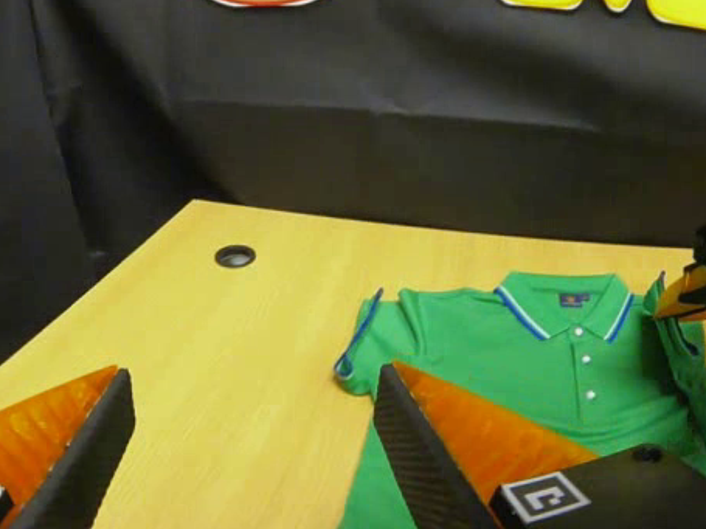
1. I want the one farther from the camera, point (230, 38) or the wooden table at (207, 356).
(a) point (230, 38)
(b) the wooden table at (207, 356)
(a)
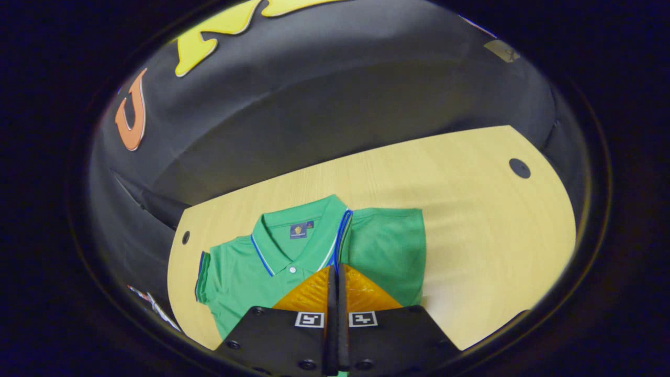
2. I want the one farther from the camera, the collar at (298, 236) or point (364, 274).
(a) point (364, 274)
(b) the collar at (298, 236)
(b)
